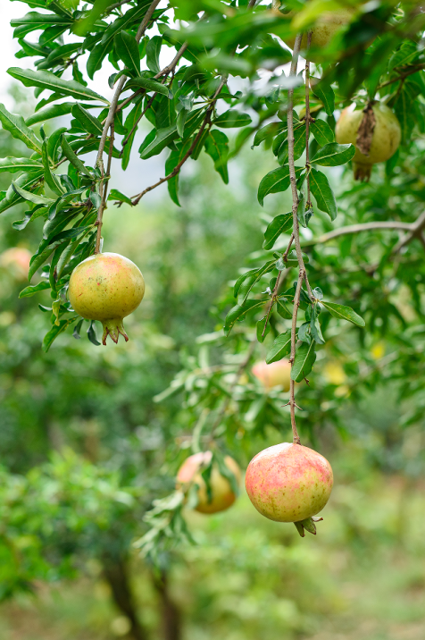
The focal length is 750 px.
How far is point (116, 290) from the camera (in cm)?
71.6
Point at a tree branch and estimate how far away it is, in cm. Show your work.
Position in the image: (297, 240)
Edges: (294, 441), (297, 37)
Size in pixels = √((297 - 294)² + (441 - 37)²) = 404 px
Actual size ≈ 38.1 cm
Depth = focal length · actual size / size in pixels = 750 · 38.1 / 404 = 70.7 cm
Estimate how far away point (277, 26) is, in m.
0.526
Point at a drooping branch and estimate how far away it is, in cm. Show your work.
Position in the image: (190, 148)
Edges: (134, 205), (226, 76)
Size in pixels = √((226 - 134)² + (205 - 76)²) = 158 px
Actual size ≈ 16.9 cm
Depth = focal length · actual size / size in pixels = 750 · 16.9 / 158 = 80.2 cm
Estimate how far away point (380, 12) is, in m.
0.524
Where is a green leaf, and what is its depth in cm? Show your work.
Position in the image: (54, 84)
Edges: (7, 70), (107, 100)
Size in pixels = √((107 - 7)² + (100 - 70)²) = 104 px
Actual size ≈ 11.1 cm
Depth = focal length · actual size / size in pixels = 750 · 11.1 / 104 = 80.0 cm
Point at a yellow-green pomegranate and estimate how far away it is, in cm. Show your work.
Position in the image: (106, 291)
Edges: (101, 253), (114, 341)
Size in pixels = √((114 - 101)² + (341 - 253)²) = 89 px
Actual size ≈ 8.6 cm
Depth = focal length · actual size / size in pixels = 750 · 8.6 / 89 = 72.5 cm
